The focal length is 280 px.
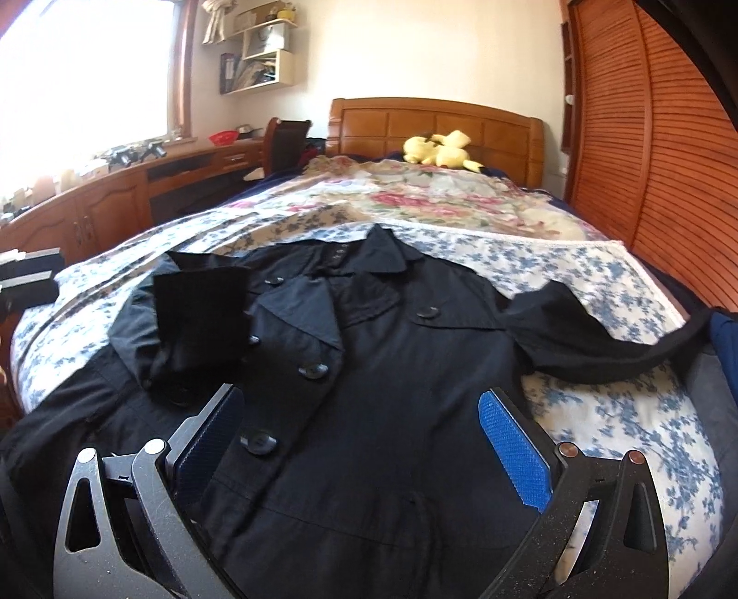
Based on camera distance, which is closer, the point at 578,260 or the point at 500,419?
the point at 500,419

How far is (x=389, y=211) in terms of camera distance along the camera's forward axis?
31.86 inches

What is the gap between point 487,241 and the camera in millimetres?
596

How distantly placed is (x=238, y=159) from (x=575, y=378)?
1.957 m

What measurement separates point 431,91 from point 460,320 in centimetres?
188.4

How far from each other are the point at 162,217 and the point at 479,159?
1884 millimetres

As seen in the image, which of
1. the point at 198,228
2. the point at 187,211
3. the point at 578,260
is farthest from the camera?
the point at 187,211

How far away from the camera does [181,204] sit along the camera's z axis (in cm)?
129.4

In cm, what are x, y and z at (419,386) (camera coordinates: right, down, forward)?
(5.2, 7.2, 24.1)

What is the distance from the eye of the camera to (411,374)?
255mm

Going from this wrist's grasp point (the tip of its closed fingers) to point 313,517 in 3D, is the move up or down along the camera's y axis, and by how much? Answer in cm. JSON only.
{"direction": "down", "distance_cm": 9.1}

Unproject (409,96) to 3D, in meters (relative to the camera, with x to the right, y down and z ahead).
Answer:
(0.329, -1.422, 1.520)

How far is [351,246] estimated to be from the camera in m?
0.514

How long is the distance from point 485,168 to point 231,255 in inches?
56.65

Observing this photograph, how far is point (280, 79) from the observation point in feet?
4.844

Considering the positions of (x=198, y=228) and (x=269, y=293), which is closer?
(x=269, y=293)

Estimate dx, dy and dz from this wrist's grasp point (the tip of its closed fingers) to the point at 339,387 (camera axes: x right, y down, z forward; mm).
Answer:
(-21, 36, 115)

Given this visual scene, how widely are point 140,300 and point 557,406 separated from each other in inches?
20.33

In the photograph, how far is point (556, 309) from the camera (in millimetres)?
267

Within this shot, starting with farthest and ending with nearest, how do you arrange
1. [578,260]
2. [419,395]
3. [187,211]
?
[187,211] → [578,260] → [419,395]

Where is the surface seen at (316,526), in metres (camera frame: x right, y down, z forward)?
(-0.027, 0.130, 0.128)

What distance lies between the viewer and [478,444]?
0.177 metres

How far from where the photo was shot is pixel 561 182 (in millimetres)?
1469

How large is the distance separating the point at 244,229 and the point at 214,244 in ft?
0.333

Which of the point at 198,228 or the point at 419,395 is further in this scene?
the point at 198,228

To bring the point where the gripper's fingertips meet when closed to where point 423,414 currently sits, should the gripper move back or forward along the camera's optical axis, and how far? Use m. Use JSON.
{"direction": "forward", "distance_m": 0.083}

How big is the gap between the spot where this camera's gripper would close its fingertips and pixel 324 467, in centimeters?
8.7
